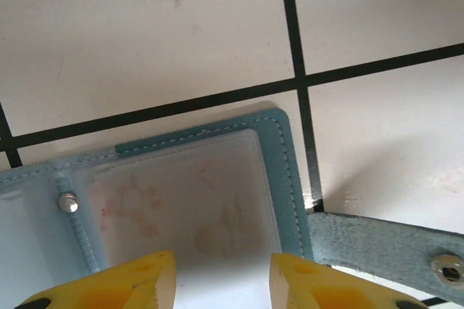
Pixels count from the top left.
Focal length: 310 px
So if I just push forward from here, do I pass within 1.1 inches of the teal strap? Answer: no
